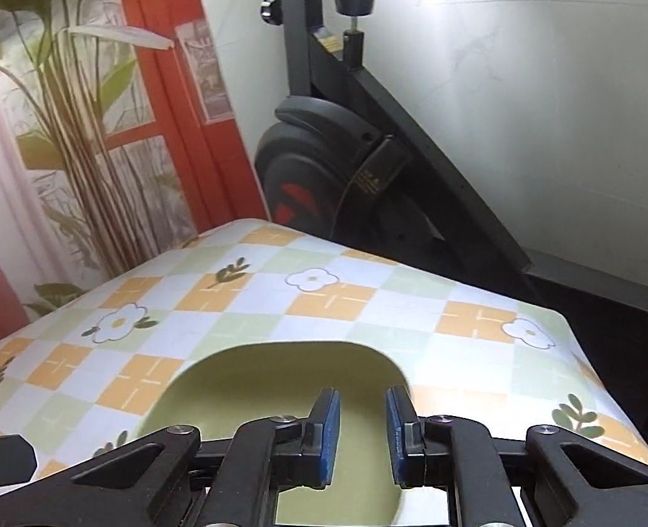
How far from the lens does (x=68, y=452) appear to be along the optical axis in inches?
10.89

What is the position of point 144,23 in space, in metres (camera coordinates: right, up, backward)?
(-0.249, 0.327, -0.552)

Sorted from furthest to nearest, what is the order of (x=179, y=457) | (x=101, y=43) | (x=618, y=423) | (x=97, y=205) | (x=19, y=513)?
(x=97, y=205) > (x=101, y=43) > (x=618, y=423) > (x=179, y=457) > (x=19, y=513)

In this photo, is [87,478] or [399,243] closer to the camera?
[87,478]

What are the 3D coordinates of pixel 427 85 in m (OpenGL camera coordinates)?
(0.195, 0.348, -0.856)

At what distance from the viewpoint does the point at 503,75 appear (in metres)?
0.718

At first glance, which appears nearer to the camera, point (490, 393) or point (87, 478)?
point (87, 478)

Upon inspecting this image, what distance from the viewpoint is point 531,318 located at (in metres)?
0.333

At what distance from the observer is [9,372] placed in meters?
0.387

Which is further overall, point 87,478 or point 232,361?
point 232,361

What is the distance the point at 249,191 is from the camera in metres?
0.694

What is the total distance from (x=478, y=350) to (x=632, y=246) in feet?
1.835

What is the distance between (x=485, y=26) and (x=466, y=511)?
2.680 ft

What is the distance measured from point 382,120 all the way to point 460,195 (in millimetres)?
145

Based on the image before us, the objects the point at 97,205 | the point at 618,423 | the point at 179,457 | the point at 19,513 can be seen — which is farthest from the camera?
the point at 97,205

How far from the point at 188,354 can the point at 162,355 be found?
2.6 cm

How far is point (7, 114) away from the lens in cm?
50.0

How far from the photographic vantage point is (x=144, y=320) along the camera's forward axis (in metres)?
0.403

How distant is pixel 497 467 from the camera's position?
71mm

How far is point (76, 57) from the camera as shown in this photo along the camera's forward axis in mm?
520

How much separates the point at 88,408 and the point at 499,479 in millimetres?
332

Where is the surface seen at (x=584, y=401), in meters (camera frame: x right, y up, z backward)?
(0.148, -0.078, -0.232)

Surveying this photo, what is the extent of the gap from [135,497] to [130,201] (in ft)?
2.051
